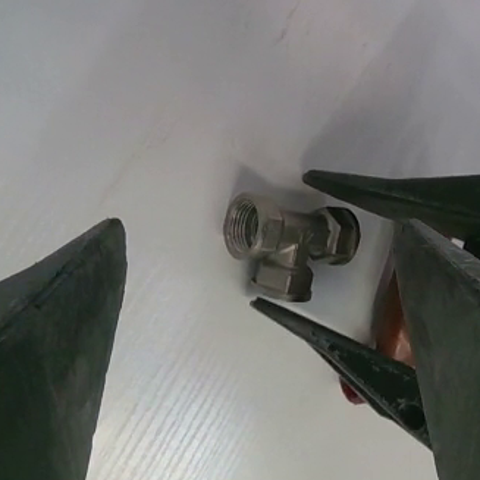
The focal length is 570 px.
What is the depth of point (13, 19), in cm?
17.7
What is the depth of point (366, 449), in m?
0.31
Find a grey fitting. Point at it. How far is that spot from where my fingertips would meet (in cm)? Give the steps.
Where the fingertips would meet: at (258, 234), depth: about 14.9 cm
Grey fitting: at (278, 238), depth: about 21.9 cm
Ahead = object depth - fingertip depth = 21.9 - 14.9 = 7.0 cm
Right of the fingertips: about 0.6 cm
Down from the fingertips: about 1.0 cm
Total distance = sqrt(ahead^2 + right^2 + down^2) = sqrt(7.0^2 + 0.6^2 + 1.0^2) = 7.1 cm
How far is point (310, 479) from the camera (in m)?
0.28
